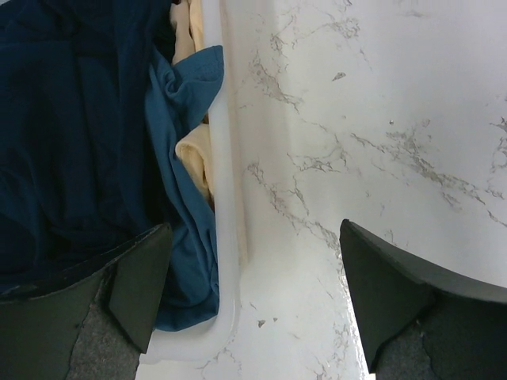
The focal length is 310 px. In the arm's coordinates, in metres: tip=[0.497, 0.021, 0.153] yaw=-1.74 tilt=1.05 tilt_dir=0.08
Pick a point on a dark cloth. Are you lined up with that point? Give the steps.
Dark cloth: at (81, 185)
Going straight down, the gripper lands at: (317, 229)
Offset right in the image ~ -0.143 m
Offset up in the image ~ 0.032 m
Image right, in the arm's axes = (cos(yaw), sin(yaw)) = (cos(-1.74), sin(-1.74)) = (-0.168, -0.986)
Image up, in the arm's axes = (-sin(yaw), cos(yaw)) = (0.986, -0.168)
Move = offset right * image right + offset up * image up = -0.143 * (-0.168, -0.986) + 0.032 * (0.986, -0.168) = (0.056, 0.136) m
Goal = tip + move = (0.497, 0.021) + (0.056, 0.136) = (0.553, 0.157) m
Distance to move = sqrt(0.056**2 + 0.136**2) = 0.147 m
Lined up (within 0.02 m)? 0.147 >= 0.02, so no
